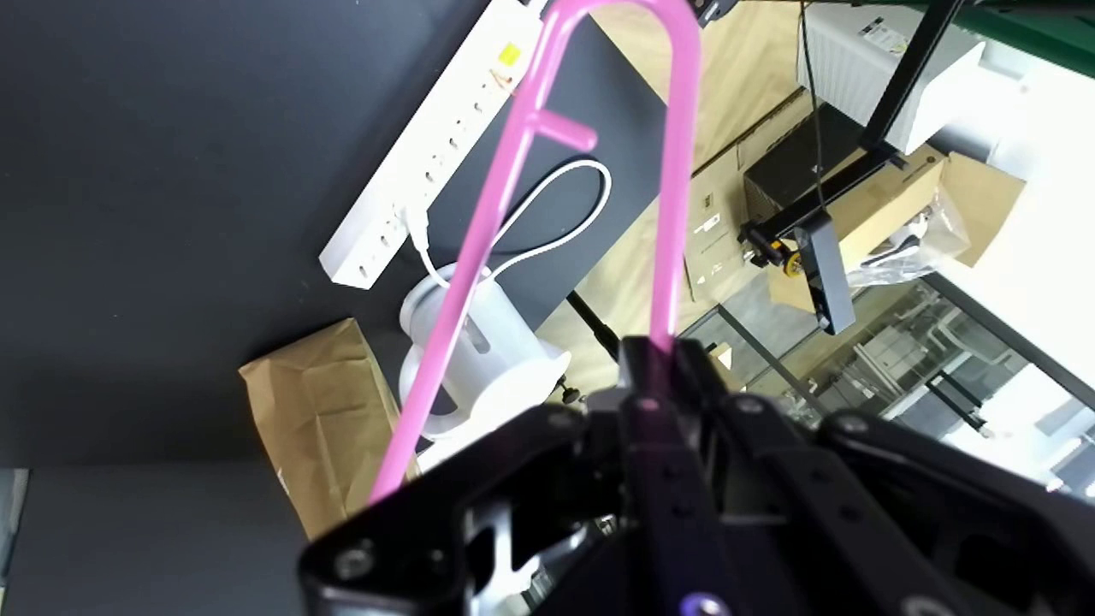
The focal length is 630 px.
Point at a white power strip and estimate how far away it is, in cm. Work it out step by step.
Position in the image: (488, 65)
Edge pixels: (407, 126), (460, 163)
Apparent span = sqrt((460 - 407)**2 + (163 - 126)**2) = 65 px
Actual span ~ 6.2 cm
Depth = focal length * actual span / apparent span = 630 * 6.2 / 65 = 60.1 cm
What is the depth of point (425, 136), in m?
0.610
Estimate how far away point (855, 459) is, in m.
0.115
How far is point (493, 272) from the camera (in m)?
0.819
